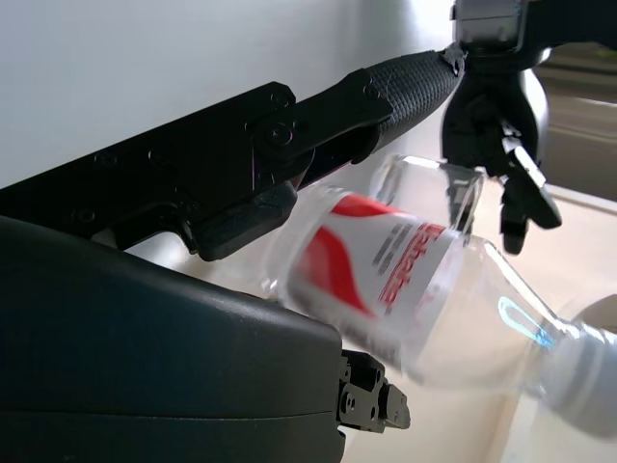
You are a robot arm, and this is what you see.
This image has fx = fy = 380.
Determine whether the surface at [533, 122] is positioned at a distance of less than 0.5 m from the camera. Write 1 for yes and 0 for no.
1
Quick one: depth of the surface at [208, 124]? (in metres) Leave out the unit.
0.075
Which of these two is further from the camera: the surface at [92, 321], the surface at [274, 176]?
surface at [274, 176]
Please report the distance between the lens and the surface at [242, 189]. (in metres) Leave out the unit.
0.075
In this photo, does the surface at [309, 124] lie less than 0.05 m from the point the shot was taken from? Write 1 for yes and 0 for no.
0
Distance from the surface at [242, 189] to the surface at [274, 176]? (in metres) Leave out the unit.
0.008
Report the depth value at the surface at [209, 368]. (in metres) Leave out the unit.
0.061
